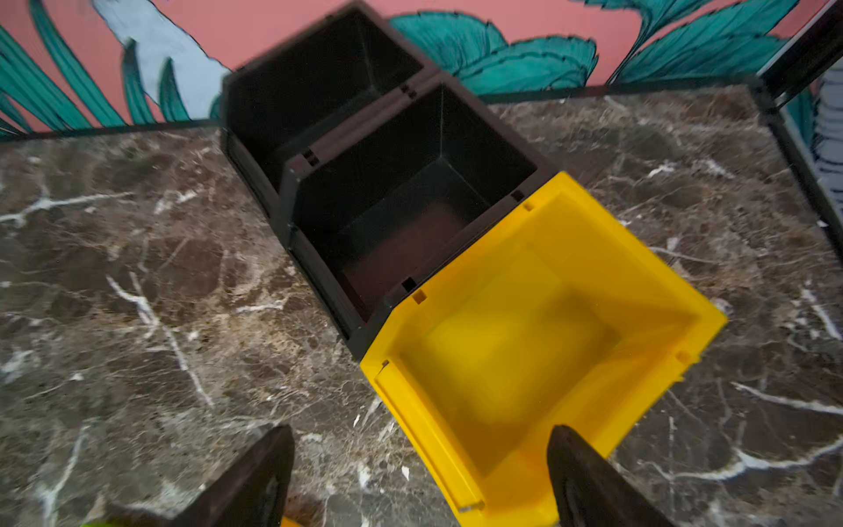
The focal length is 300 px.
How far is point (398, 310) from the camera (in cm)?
17.3
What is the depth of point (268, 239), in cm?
28.4
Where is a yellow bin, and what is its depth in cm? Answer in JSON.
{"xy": [554, 330], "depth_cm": 23.2}
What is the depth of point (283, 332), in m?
0.252
